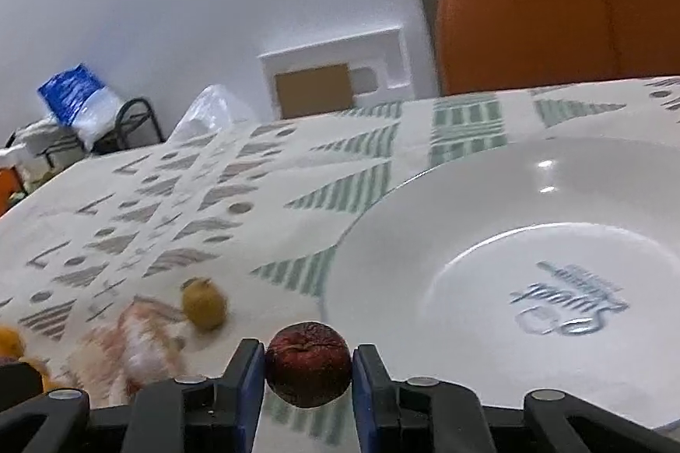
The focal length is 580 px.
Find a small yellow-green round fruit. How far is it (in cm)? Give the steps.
Location: (202, 297)
Edges: (204, 279), (204, 331)
Size in the image = 331 - 279 = 52 px
Actual size ≈ 2.8 cm
Depth = focal length * actual size / size in the image = 580 * 2.8 / 52 = 31.2 cm
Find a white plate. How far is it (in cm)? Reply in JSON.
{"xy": [622, 276], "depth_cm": 23.8}
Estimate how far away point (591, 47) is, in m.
0.640
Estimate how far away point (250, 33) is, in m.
1.722
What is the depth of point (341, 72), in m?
1.666
